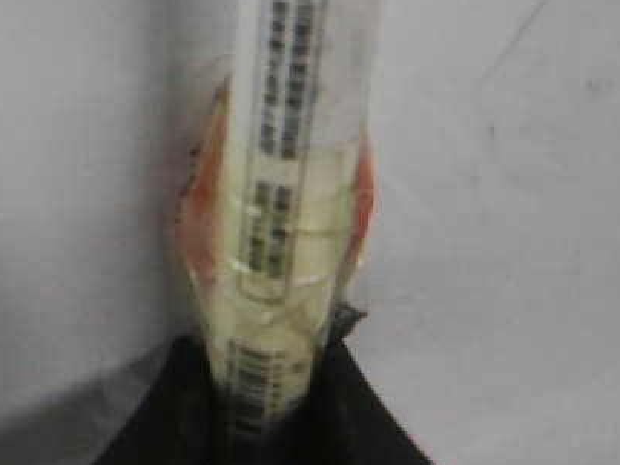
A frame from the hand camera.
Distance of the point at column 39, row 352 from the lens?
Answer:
Roughly 11.5 cm.
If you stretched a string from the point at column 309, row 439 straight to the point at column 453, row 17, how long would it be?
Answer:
Roughly 6.2 cm.
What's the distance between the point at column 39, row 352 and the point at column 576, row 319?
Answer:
Roughly 10.5 cm.
